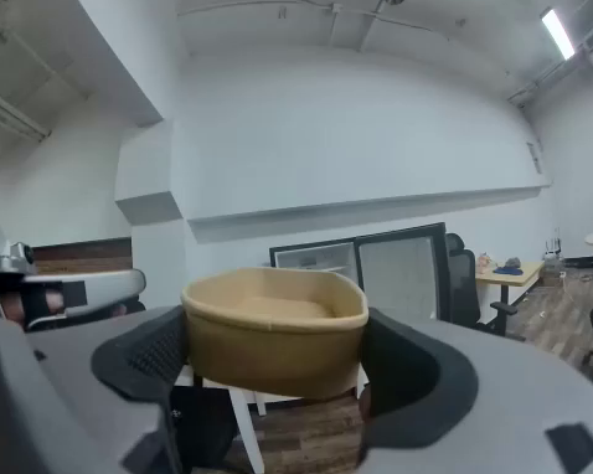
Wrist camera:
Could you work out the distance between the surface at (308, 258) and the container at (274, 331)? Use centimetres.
about 100.7 centimetres
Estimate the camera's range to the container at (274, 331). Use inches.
about 2.6 inches
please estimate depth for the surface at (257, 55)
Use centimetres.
about 122.5 centimetres
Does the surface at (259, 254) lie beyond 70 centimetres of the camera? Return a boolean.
true
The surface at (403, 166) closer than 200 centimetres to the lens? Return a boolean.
true
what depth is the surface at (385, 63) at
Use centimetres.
about 140.6 centimetres
